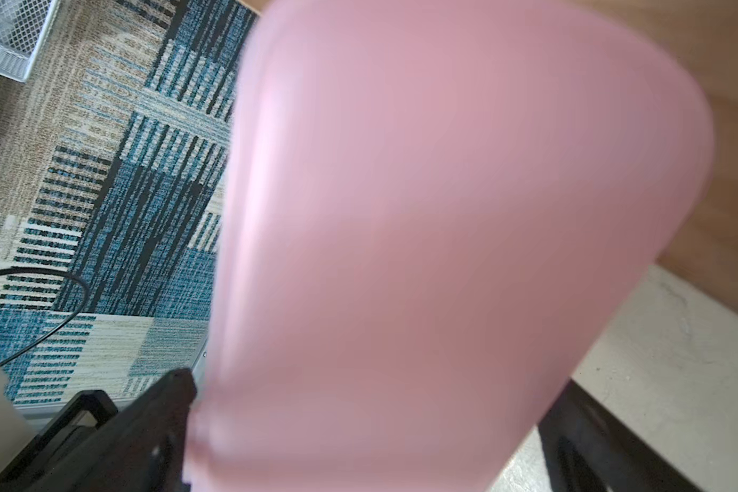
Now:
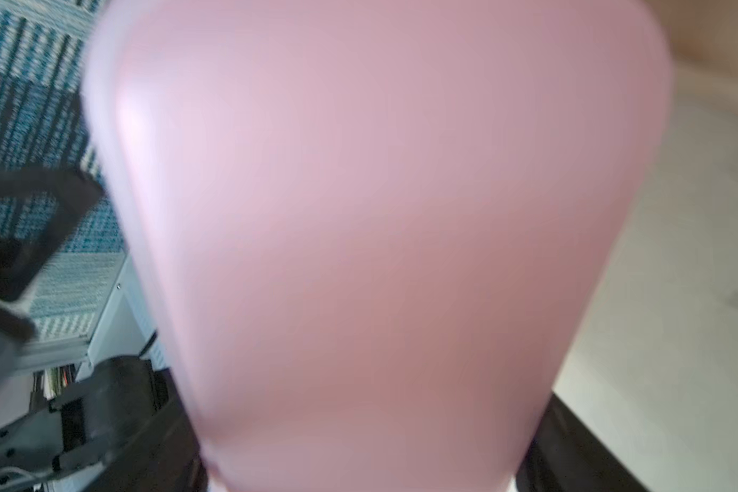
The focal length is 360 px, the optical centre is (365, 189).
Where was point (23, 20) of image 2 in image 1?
[166, 126]
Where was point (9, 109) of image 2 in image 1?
[146, 194]
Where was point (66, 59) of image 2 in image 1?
[193, 155]
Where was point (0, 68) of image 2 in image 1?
[145, 163]
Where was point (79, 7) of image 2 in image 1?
[208, 115]
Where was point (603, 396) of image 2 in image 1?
out of view
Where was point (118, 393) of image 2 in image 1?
hidden
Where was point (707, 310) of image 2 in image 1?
out of view
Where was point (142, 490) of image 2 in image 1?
on the gripper
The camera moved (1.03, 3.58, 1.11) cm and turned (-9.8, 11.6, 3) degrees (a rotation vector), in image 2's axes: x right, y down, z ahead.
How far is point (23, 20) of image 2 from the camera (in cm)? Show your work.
Same point in image 1: (166, 126)
Lens distortion: small, but non-square pixels can throw off triangulation
Estimated depth ≈ 41.5 cm
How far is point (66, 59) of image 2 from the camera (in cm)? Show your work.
Same point in image 1: (193, 155)
Lens distortion: small, but non-square pixels can throw off triangulation
Estimated depth ≈ 46.0 cm
